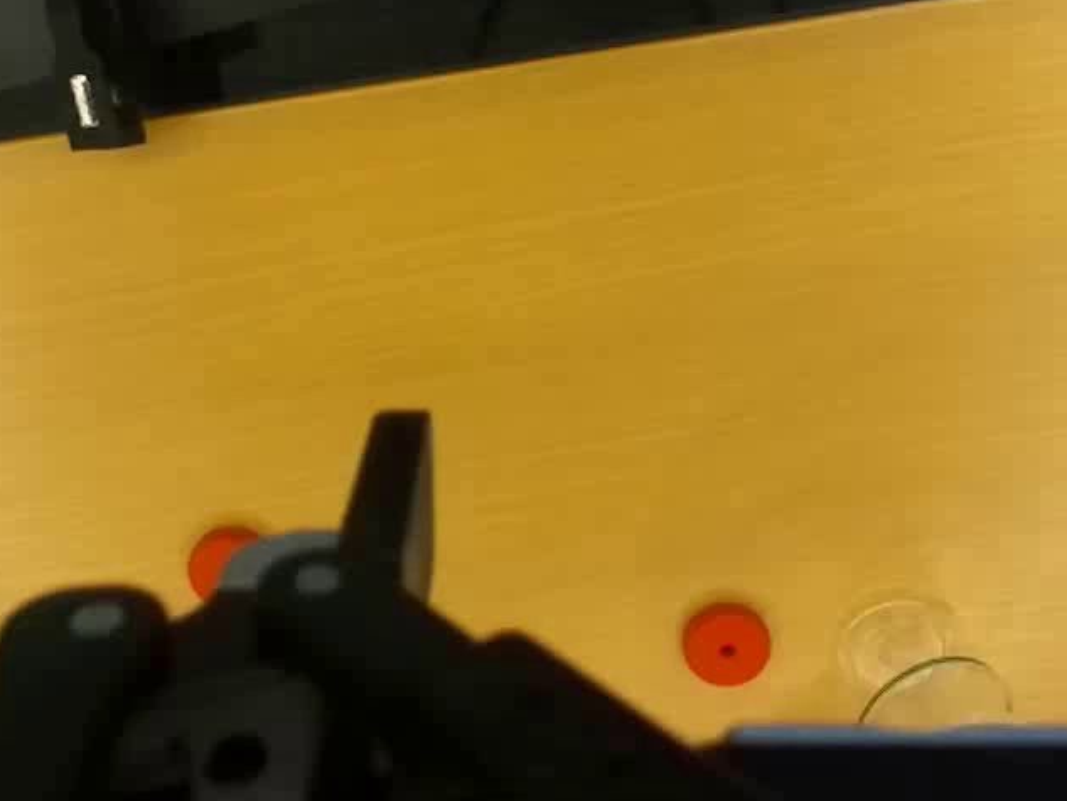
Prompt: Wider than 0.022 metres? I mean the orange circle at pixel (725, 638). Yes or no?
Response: yes

